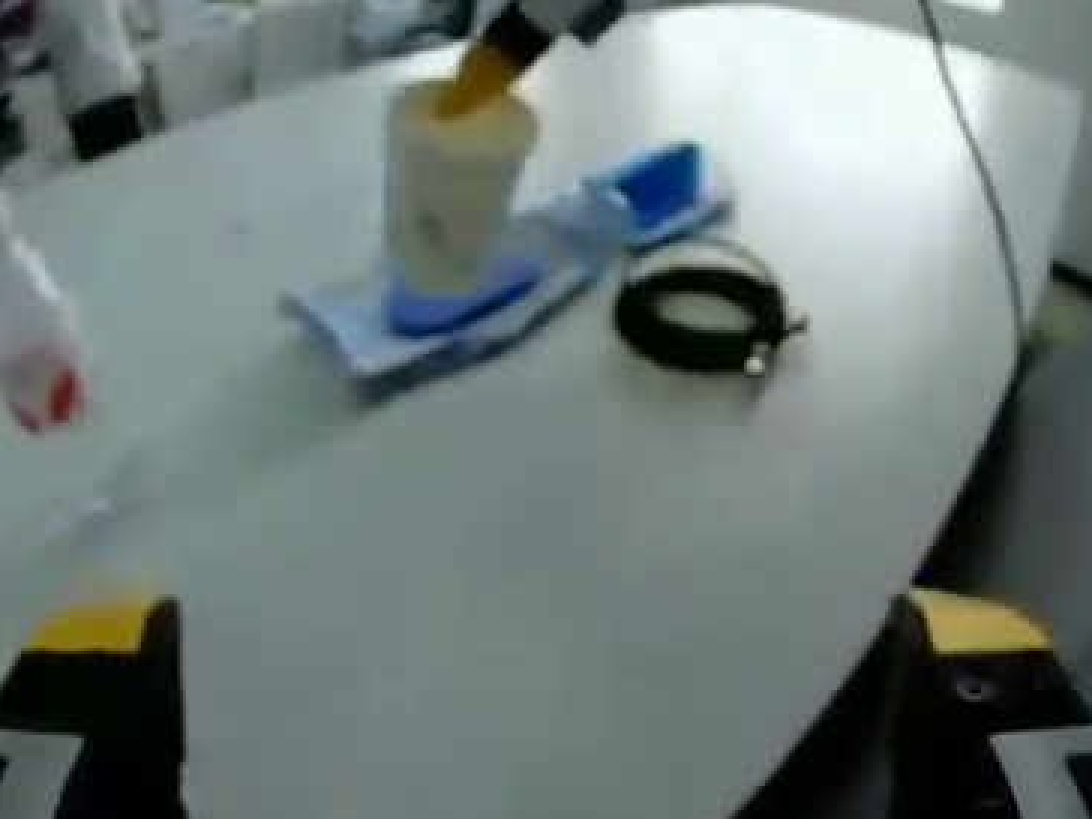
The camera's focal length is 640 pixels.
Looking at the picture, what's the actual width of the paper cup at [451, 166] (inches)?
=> 2.1 inches
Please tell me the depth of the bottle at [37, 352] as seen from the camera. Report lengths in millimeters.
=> 225 millimeters
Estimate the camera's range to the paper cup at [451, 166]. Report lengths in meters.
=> 0.240 meters
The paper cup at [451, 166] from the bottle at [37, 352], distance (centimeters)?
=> 20.5 centimeters
